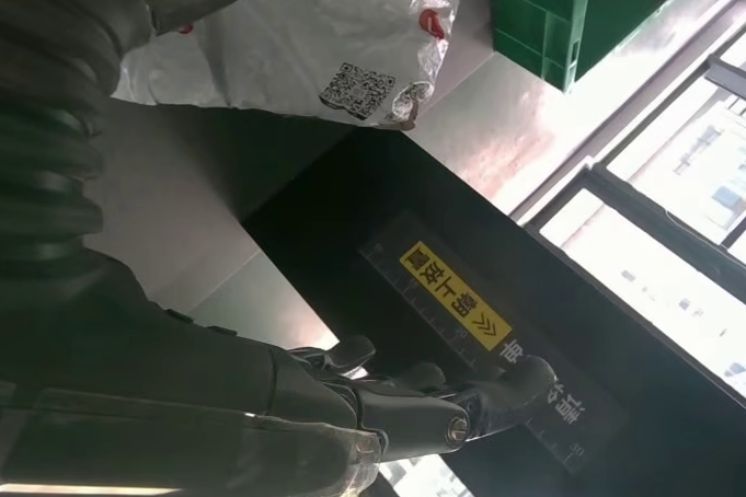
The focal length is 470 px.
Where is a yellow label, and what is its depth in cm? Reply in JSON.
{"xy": [485, 325], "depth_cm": 29.4}
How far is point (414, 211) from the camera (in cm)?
33.8
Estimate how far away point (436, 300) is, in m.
0.307
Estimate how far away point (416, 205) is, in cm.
34.0
